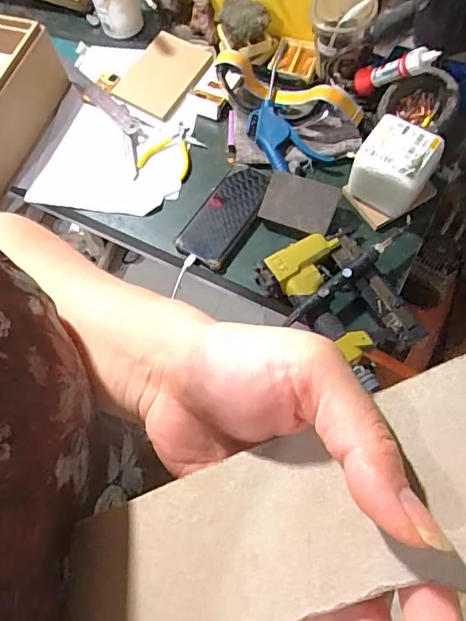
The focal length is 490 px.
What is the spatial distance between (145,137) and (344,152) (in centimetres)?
30.8

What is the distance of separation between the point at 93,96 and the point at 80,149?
0.311ft

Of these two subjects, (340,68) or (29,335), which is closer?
(29,335)

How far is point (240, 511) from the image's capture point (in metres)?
0.170

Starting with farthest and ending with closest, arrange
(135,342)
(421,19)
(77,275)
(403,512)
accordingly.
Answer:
(421,19), (77,275), (135,342), (403,512)

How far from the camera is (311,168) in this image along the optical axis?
73.6 centimetres

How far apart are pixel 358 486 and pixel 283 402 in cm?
3.3

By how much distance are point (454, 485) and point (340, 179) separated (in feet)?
2.120

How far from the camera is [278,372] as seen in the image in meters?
0.155

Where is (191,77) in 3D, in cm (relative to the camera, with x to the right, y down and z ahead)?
(-6.8, -38.4, 81.6)

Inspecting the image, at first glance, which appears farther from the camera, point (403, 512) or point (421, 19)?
point (421, 19)

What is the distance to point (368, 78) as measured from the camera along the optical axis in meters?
0.720

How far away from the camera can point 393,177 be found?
614mm

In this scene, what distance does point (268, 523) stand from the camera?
0.164m

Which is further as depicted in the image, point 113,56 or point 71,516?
point 113,56

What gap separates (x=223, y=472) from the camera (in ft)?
0.584

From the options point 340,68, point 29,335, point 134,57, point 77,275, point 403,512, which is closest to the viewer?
point 403,512

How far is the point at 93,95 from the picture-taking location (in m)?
0.824

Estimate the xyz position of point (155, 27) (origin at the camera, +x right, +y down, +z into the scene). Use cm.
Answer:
(-14.0, -50.8, 88.8)

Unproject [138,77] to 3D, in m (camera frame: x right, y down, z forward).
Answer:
(-0.165, -0.405, 0.859)

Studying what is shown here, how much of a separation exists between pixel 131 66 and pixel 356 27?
386 mm

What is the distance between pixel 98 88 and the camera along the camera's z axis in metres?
0.831

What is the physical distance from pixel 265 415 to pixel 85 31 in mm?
1006
